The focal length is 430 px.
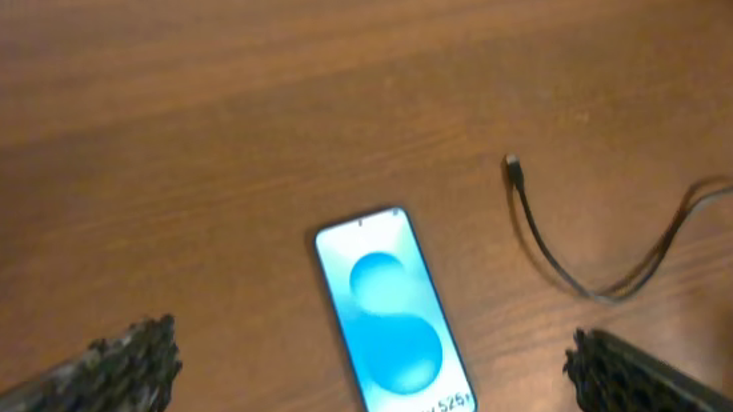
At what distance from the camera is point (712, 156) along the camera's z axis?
15.50 inches

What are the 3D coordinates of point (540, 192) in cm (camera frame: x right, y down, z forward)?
(14.9, -1.1, 36.5)

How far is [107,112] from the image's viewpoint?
35.3 cm

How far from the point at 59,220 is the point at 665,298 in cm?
47.6

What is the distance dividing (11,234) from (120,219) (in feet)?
0.24

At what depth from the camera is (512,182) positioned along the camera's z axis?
36.5 cm

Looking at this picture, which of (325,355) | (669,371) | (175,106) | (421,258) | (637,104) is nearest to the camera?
(669,371)

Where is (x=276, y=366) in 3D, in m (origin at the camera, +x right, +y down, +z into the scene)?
(-0.062, 0.111, 0.306)

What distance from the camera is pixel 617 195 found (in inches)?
14.64

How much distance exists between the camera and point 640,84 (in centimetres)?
41.2

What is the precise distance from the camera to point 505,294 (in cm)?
33.6

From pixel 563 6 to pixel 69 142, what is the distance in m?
0.47

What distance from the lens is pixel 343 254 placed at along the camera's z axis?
330mm

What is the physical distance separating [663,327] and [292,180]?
320 millimetres

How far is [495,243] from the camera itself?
348 mm

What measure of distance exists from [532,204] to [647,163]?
0.410ft

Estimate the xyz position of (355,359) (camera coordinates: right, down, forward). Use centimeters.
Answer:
(-0.8, 10.8, 30.9)

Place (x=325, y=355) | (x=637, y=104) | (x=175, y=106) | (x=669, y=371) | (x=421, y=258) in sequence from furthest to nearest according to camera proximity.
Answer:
1. (x=637, y=104)
2. (x=175, y=106)
3. (x=421, y=258)
4. (x=325, y=355)
5. (x=669, y=371)

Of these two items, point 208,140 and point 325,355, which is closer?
point 325,355

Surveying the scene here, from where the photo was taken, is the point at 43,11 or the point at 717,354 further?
the point at 43,11

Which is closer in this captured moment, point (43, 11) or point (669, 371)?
point (669, 371)

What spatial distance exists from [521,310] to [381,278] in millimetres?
112

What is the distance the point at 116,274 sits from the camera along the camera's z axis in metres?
0.32
